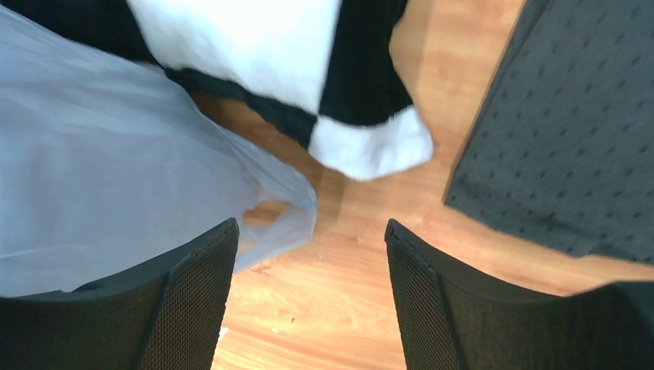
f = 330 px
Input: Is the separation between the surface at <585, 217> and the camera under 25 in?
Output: Yep
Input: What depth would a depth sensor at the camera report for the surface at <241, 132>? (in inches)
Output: The distance between the lens and the surface at <241, 132> is 15.0 in.
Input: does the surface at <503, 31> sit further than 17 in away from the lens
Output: Nope
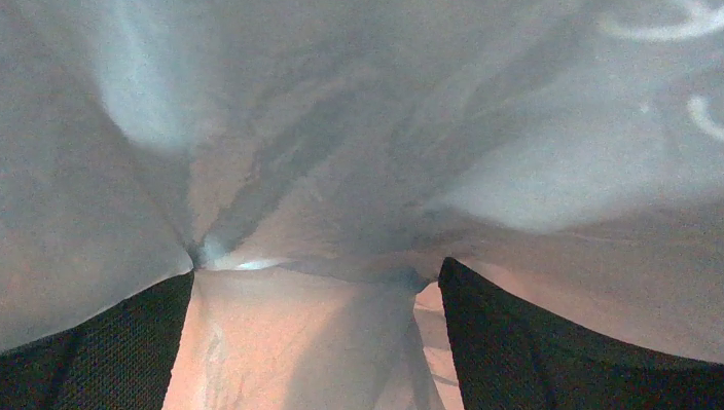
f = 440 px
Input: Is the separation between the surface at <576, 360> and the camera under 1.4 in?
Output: Nope
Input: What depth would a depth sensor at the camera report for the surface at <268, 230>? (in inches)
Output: The distance between the lens and the surface at <268, 230> is 5.7 in.
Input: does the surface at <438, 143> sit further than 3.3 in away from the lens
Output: Yep
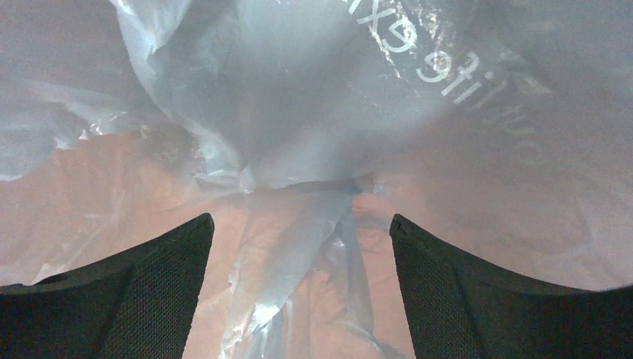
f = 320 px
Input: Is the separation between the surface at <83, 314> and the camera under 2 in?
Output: Nope
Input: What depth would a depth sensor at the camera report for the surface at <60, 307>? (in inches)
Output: The distance between the lens and the surface at <60, 307> is 2.3 in.
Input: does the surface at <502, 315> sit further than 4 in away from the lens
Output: Nope
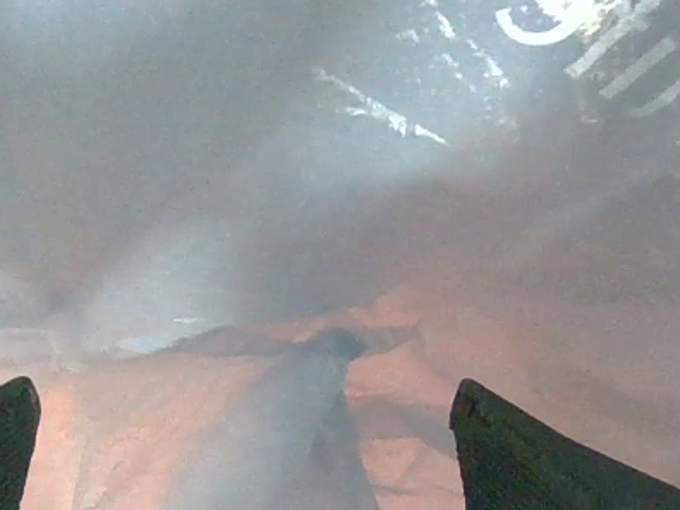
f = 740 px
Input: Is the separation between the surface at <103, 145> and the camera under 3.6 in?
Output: Nope
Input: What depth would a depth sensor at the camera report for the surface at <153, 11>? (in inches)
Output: The distance between the lens and the surface at <153, 11> is 6.6 in.
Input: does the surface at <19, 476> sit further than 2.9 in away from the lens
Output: Yep
